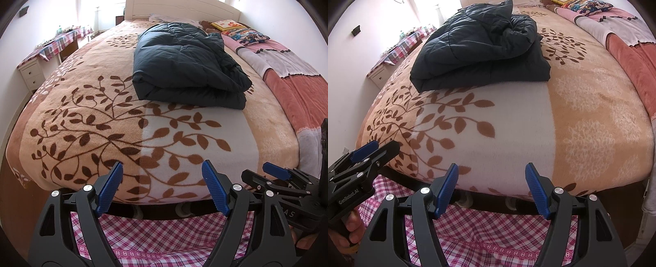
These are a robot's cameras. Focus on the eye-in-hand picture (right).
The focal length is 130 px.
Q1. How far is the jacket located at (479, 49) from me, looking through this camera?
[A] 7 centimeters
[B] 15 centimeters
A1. B

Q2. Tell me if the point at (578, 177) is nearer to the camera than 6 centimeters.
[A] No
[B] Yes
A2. A

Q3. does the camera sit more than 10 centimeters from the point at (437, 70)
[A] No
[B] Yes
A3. B

